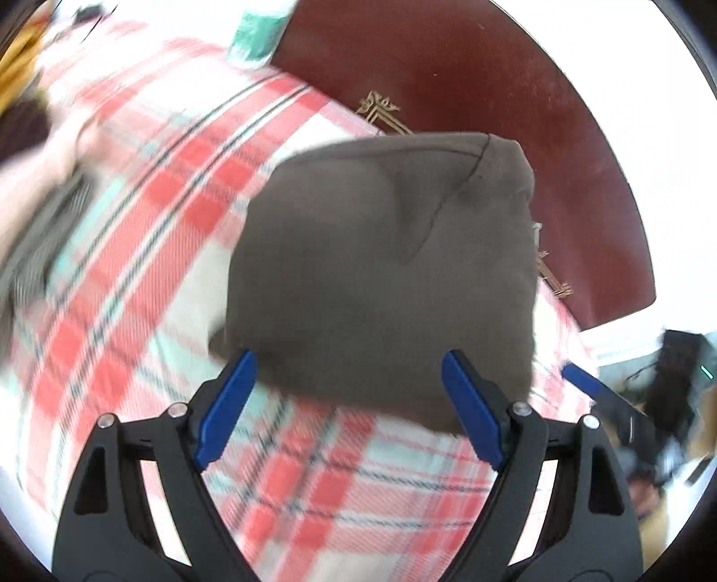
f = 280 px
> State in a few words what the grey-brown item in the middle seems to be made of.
Soft fabric
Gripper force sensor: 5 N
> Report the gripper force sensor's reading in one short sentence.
The gripper force sensor reads 5 N.
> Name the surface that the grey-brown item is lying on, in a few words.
A red and white checked cloth
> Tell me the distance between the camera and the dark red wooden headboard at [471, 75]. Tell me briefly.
231 mm or so.
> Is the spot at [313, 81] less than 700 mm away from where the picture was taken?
yes
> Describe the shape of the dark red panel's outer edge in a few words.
A smooth, rounded curve
